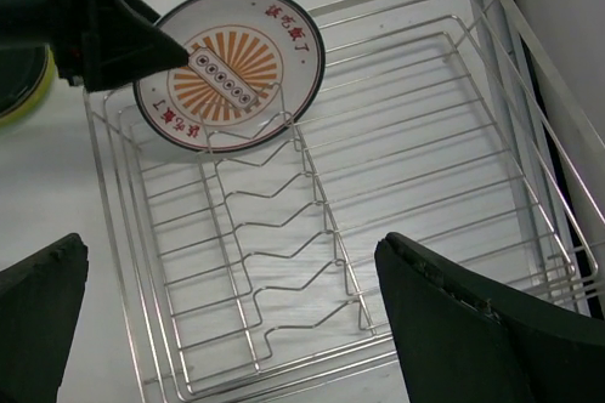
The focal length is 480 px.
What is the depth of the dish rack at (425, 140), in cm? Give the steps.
Physical size: about 49.7 cm
Edges: (114, 257), (587, 121)
Apparent size = sqrt((587 - 114)^2 + (257 - 121)^2) = 492 px
Distance from the camera = focal length * physical size / apparent size = 480 * 49.7 / 492 = 48.5 cm
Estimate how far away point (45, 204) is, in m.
0.51
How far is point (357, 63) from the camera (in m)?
0.54
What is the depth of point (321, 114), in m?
0.52
